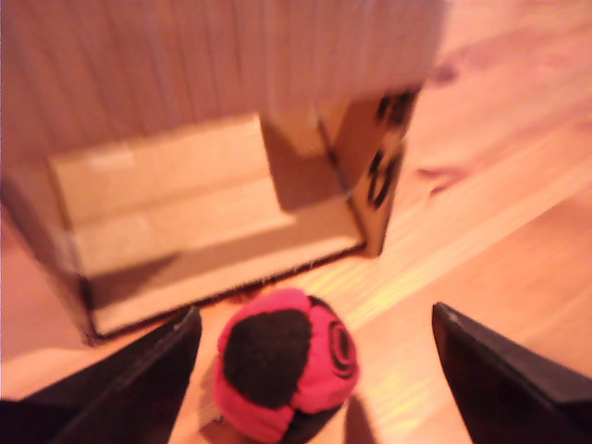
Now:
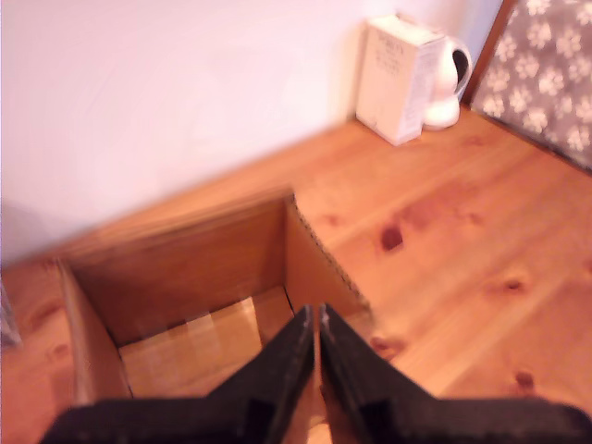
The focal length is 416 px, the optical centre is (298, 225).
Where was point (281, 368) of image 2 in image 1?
on the gripper
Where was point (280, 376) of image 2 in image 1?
on the gripper
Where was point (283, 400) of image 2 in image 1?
on the gripper
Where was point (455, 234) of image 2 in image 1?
[529, 75]
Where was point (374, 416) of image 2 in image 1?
on the gripper
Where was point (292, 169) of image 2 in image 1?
hidden
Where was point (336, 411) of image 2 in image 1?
on the gripper
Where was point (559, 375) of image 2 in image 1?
out of view
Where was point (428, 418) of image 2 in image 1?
on the gripper
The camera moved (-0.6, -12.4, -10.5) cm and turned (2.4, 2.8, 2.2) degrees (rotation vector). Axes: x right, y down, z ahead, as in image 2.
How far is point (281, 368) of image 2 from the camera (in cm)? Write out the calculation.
Match in image 1: it moves with the camera, so can't triangulate
Estimated depth ≈ 8.8 cm
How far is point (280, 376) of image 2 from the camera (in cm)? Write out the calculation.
Match in image 1: it moves with the camera, so can't triangulate
Estimated depth ≈ 8.5 cm
